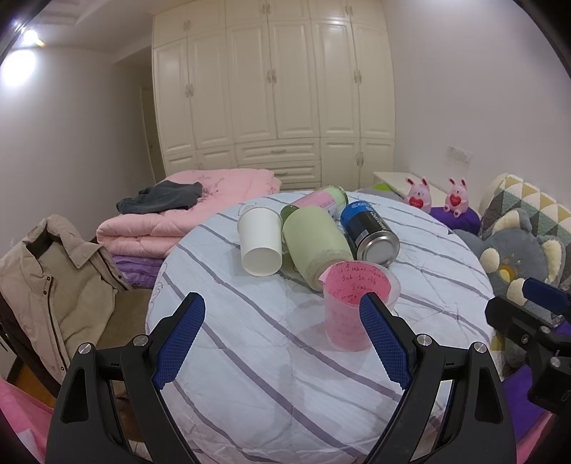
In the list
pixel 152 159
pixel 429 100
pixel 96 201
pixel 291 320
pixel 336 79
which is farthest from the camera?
pixel 152 159

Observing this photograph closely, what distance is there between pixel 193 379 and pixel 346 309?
15.4 cm

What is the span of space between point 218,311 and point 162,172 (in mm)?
3820

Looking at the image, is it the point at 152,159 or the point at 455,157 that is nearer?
the point at 455,157

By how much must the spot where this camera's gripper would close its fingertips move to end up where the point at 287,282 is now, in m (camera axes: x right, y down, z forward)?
(0.009, 0.027, 0.151)

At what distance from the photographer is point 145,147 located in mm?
2986

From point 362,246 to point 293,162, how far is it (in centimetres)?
188.4

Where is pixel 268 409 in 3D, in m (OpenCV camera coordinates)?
(-0.010, 0.142, 0.137)

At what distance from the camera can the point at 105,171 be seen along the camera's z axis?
213.5cm

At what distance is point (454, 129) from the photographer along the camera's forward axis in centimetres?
100.6

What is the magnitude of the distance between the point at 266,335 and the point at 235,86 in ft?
6.876

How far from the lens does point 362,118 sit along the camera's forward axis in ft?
5.864

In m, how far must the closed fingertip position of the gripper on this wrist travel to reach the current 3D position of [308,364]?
0.098

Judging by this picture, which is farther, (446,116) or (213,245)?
(446,116)

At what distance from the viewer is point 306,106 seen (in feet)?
5.774

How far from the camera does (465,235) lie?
2.054 ft

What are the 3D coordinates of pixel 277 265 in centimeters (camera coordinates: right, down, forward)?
(-0.4, 4.1, 29.0)

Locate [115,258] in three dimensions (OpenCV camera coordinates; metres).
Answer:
(-0.891, 0.132, 0.941)

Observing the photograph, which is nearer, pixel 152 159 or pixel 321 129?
pixel 321 129

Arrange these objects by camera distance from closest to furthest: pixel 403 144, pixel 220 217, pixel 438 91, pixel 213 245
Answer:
1. pixel 213 245
2. pixel 220 217
3. pixel 438 91
4. pixel 403 144

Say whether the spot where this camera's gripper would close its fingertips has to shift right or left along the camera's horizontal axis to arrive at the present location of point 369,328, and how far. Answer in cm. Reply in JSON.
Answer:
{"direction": "right", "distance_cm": 4.5}

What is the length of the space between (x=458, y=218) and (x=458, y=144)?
29.93 inches

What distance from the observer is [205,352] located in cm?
18.9

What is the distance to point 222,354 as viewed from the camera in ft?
0.613

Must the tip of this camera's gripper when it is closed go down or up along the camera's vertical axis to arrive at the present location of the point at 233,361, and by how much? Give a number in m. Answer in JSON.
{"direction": "down", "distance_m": 0.085}

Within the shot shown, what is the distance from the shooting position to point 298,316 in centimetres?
22.9

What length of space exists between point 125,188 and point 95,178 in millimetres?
630
